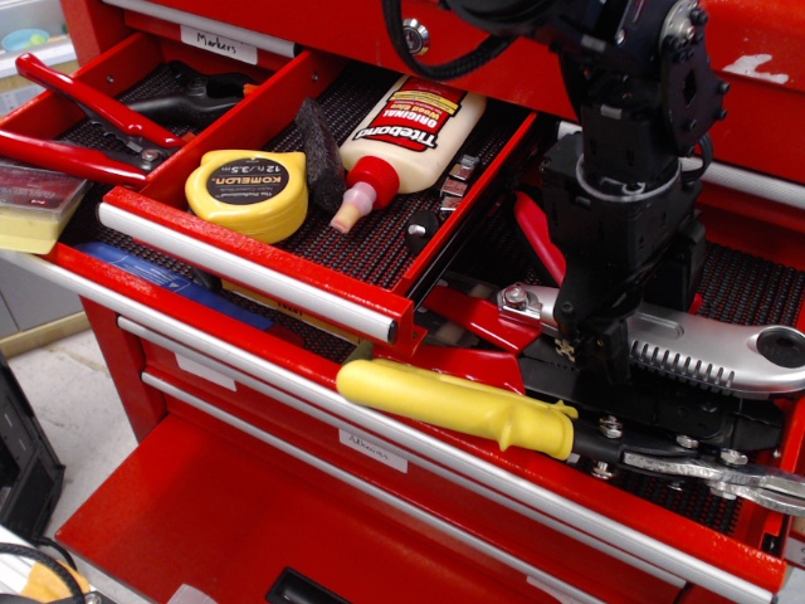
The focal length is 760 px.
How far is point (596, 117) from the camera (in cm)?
28.0
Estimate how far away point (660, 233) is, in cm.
32.4
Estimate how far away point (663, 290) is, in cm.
38.4
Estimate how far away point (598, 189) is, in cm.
29.7
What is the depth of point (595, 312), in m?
0.329
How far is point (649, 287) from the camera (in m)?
0.390
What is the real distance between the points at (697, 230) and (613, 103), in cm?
10.3
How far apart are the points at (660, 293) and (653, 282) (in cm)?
0.7
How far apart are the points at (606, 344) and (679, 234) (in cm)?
6.9
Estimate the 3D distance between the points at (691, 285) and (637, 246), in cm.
7.4
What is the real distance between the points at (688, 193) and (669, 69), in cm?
11.3
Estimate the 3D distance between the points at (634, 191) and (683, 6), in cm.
7.0
